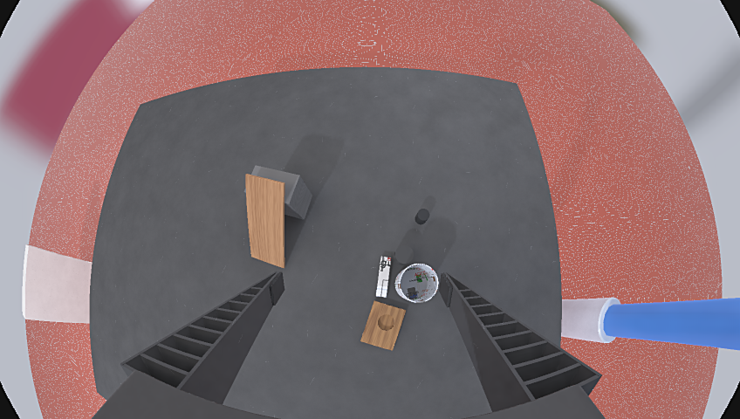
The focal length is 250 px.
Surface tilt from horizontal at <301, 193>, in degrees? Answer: 90°.
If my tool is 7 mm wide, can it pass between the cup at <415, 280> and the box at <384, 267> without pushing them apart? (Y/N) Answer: Y.
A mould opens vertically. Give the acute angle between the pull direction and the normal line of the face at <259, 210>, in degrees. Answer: 44°.
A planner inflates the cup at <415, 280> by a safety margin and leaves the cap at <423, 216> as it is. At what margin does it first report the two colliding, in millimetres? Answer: 66 mm.
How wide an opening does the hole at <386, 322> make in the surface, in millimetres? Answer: 23 mm.
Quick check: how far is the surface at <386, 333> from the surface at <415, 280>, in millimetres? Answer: 85 mm.
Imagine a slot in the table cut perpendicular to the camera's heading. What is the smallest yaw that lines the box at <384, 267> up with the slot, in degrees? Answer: 82°.
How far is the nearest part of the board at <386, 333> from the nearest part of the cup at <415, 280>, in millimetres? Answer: 15 mm.
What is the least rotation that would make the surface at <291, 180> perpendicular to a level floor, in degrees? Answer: 90°.
